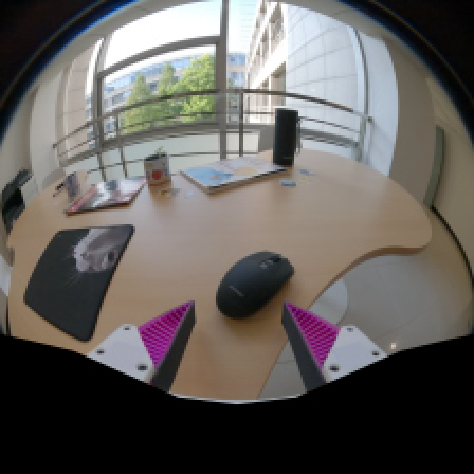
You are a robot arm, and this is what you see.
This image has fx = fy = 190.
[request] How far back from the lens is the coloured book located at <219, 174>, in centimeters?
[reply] Roughly 49.7 cm from the viewpoint.
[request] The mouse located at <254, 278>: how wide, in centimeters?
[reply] Around 5.7 cm, I'd say.
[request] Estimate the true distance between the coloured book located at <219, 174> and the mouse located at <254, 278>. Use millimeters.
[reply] Estimated: 374 mm.
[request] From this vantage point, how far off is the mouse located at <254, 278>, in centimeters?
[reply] Approximately 20.2 cm.
